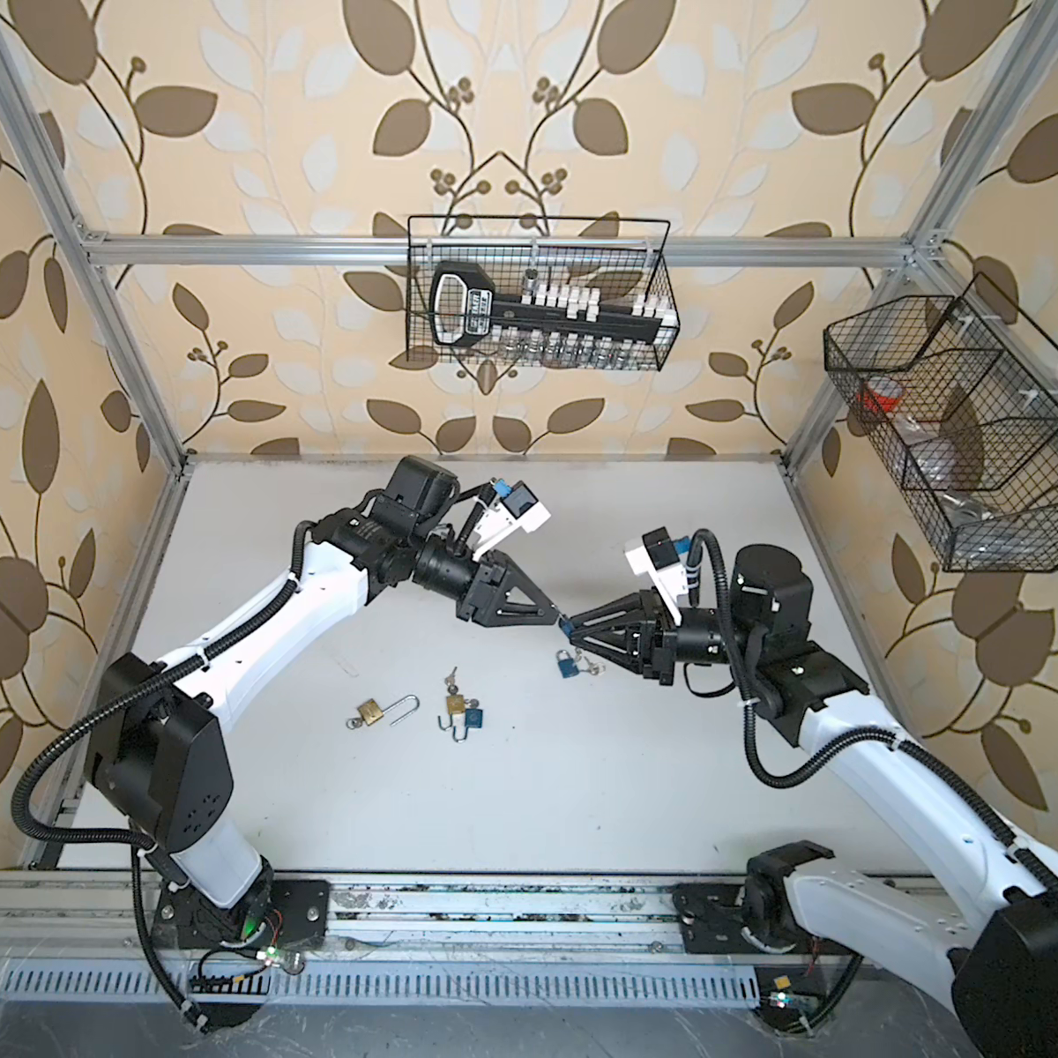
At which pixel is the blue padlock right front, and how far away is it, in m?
(566, 667), 0.953 m
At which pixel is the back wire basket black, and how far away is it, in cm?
(622, 257), 92.5 cm
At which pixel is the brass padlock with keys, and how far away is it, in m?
(455, 703), 0.915 m
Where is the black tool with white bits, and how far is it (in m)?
(467, 310), 0.863 m
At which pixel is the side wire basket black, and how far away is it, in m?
(1009, 460), 0.740 m
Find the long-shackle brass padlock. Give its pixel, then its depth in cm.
(369, 711), 91.0 cm
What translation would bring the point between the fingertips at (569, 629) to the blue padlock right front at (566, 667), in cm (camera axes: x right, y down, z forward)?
4.4, 9.7, 25.7
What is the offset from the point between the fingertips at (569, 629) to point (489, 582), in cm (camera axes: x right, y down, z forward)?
-8.9, -5.5, -4.6
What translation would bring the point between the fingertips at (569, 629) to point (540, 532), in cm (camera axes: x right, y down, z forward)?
-3.6, -10.5, -3.5
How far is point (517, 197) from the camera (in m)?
0.90
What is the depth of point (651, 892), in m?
0.78
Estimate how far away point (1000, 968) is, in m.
0.41
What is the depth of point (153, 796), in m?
0.45
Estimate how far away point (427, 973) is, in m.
0.72
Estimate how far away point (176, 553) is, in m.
1.12
